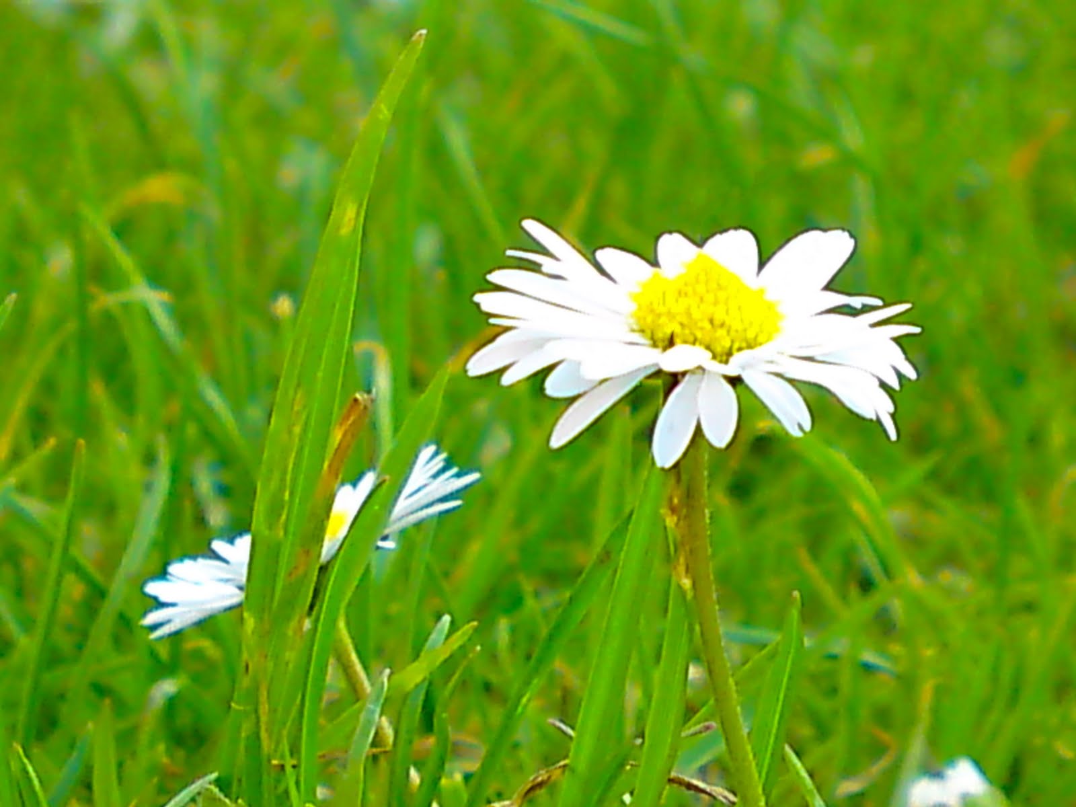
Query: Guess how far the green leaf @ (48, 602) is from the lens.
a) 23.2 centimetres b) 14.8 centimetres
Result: b) 14.8 centimetres
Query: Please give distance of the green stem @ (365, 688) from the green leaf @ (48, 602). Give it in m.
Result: 0.022 metres
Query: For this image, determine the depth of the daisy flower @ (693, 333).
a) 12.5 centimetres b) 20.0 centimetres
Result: a) 12.5 centimetres
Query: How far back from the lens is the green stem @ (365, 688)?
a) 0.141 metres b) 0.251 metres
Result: a) 0.141 metres
